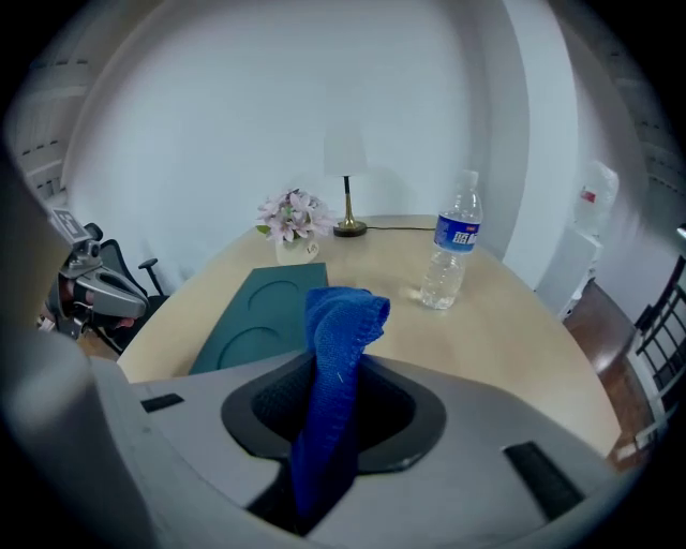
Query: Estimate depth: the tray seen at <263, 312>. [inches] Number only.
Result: 8.1
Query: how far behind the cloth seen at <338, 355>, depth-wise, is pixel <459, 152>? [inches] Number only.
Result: 19.5
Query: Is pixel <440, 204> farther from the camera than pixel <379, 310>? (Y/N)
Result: Y
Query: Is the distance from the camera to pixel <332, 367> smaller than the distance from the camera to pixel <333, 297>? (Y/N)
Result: Y
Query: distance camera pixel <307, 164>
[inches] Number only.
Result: 26.1
